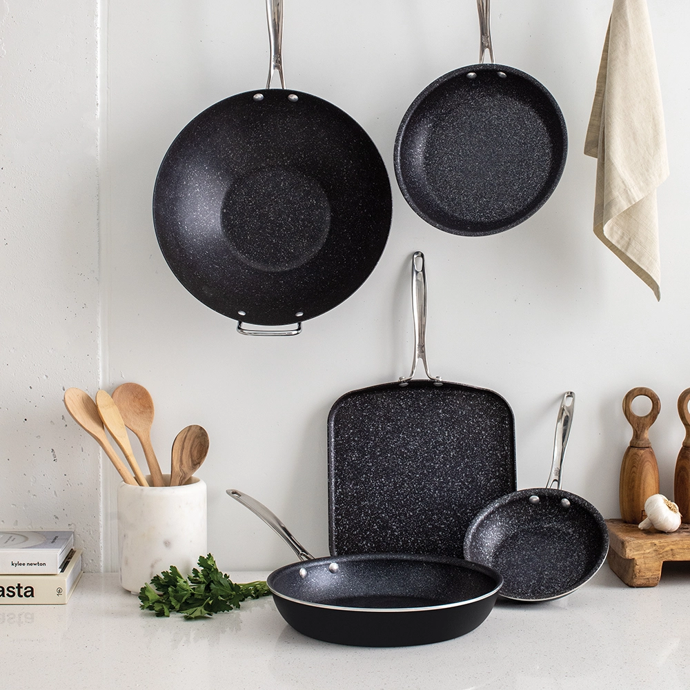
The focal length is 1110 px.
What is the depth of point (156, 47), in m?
1.621
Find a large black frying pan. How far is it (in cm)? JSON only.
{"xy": [415, 457], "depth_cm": 163.4}
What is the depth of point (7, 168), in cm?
161.0
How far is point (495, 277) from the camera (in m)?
1.659
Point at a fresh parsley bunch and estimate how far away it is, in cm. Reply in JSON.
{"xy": [196, 592], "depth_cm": 146.5}
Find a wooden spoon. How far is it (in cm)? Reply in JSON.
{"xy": [139, 421], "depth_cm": 160.4}
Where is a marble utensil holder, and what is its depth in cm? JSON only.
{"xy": [160, 530], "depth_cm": 152.0}
